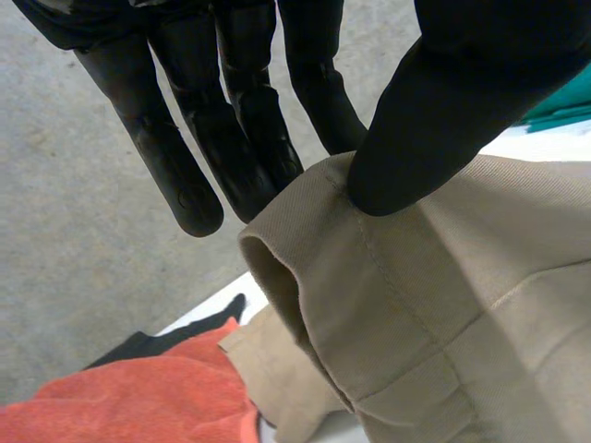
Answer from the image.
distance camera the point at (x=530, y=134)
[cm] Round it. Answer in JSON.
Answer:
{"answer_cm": 62}
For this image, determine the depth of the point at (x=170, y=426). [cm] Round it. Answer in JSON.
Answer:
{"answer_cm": 37}
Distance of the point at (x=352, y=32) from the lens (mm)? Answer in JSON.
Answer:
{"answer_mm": 802}
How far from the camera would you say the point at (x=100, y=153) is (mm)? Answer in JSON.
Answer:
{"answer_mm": 649}
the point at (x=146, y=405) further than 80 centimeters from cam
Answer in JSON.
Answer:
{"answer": false}
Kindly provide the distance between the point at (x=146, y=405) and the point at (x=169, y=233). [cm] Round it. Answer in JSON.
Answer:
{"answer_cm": 36}
